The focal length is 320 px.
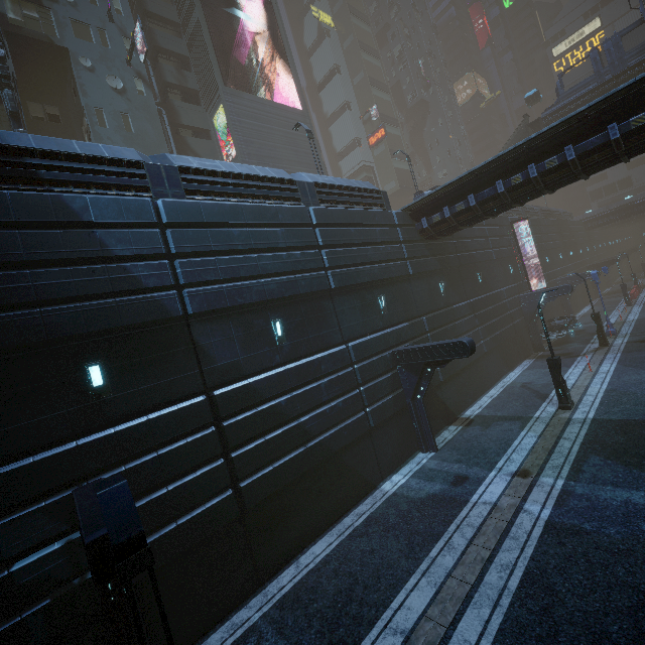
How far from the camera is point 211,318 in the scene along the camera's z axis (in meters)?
10.1

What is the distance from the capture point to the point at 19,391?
706 centimetres

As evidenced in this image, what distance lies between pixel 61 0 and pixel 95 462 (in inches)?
1162

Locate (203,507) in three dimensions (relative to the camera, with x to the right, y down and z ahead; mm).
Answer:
(-3252, 5035, 8781)

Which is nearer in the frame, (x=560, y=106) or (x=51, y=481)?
(x=51, y=481)

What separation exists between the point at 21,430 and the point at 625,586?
13203mm

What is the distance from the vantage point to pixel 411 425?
50.3ft

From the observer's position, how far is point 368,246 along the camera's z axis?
15.6 meters

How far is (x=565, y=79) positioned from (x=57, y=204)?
113 meters

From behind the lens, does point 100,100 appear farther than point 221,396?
Yes

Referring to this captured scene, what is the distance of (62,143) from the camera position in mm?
9000

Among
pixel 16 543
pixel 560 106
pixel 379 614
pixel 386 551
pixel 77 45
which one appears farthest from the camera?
pixel 560 106

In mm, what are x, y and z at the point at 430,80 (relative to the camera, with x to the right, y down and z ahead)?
(20146, -45070, 59969)

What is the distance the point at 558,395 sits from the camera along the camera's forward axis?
50.2 feet

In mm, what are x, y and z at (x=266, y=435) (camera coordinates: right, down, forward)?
(-1802, 3653, 10391)

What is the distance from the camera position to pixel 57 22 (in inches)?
797

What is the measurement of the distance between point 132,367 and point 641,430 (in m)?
17.4

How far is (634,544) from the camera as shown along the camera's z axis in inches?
298

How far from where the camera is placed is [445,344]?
42.9 ft

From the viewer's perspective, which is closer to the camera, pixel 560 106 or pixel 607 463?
pixel 607 463

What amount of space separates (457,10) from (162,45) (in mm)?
89522

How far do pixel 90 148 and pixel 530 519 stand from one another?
16578 mm

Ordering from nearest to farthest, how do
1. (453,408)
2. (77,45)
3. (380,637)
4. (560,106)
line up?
(380,637) < (453,408) < (77,45) < (560,106)
